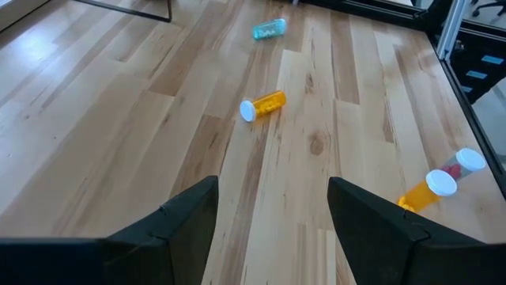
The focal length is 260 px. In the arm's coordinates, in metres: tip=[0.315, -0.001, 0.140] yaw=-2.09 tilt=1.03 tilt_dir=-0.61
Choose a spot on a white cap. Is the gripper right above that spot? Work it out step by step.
White cap: pixel (441, 183)
Going straight down, the gripper lands at: (241, 273)
Gap right in the image ≈ 0.189 m
Gap up in the image ≈ 0.072 m
Image right, in the arm's axes = (cos(yaw), sin(yaw)) = (cos(-2.09), sin(-2.09)) = (-0.496, -0.868)
Image up, in the arm's axes = (-sin(yaw), cos(yaw)) = (0.868, -0.496)
Move = gap right × image right + gap up × image up = 0.189 × (-0.496, -0.868) + 0.072 × (0.868, -0.496) = (-0.031, -0.200) m
Target = tip + move = (0.315, -0.001) + (-0.031, -0.200) = (0.284, -0.201) m
Distance to move = √((-0.031)² + (-0.200)²) = 0.202 m
Lined up (within 0.02 m)? 0.202 ≥ 0.02, so no
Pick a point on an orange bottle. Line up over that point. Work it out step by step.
Orange bottle: pixel (254, 109)
Going straight down, the gripper lands at: (241, 273)
Gap right in the image ≈ 0.008 m
Gap up in the image ≈ 0.187 m
Image right, in the arm's axes = (cos(yaw), sin(yaw)) = (cos(-2.09), sin(-2.09)) = (-0.496, -0.868)
Image up, in the arm's axes = (-sin(yaw), cos(yaw)) = (0.868, -0.496)
Move = gap right × image right + gap up × image up = 0.008 × (-0.496, -0.868) + 0.187 × (0.868, -0.496) = (0.158, -0.100) m
Target = tip + move = (0.315, -0.001) + (0.158, -0.100) = (0.473, -0.101) m
Distance to move = √(0.158² + (-0.100)²) = 0.187 m
Lined up before moving (within 0.02 m)? 0.187 ≥ 0.02, so no
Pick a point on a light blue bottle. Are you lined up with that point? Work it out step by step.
Light blue bottle: pixel (269, 28)
Going straight down, the gripper lands at: (241, 273)
Gap right in the image ≈ 0.036 m
Gap up in the image ≈ 0.399 m
Image right, in the arm's axes = (cos(yaw), sin(yaw)) = (cos(-2.09), sin(-2.09)) = (-0.496, -0.868)
Image up, in the arm's axes = (-sin(yaw), cos(yaw)) = (0.868, -0.496)
Move = gap right × image right + gap up × image up = 0.036 × (-0.496, -0.868) + 0.399 × (0.868, -0.496) = (0.328, -0.229) m
Target = tip + move = (0.315, -0.001) + (0.328, -0.229) = (0.643, -0.230) m
Distance to move = √(0.328² + (-0.229)²) = 0.400 m
Lined up (within 0.02 m)? 0.400 ≥ 0.02, so no
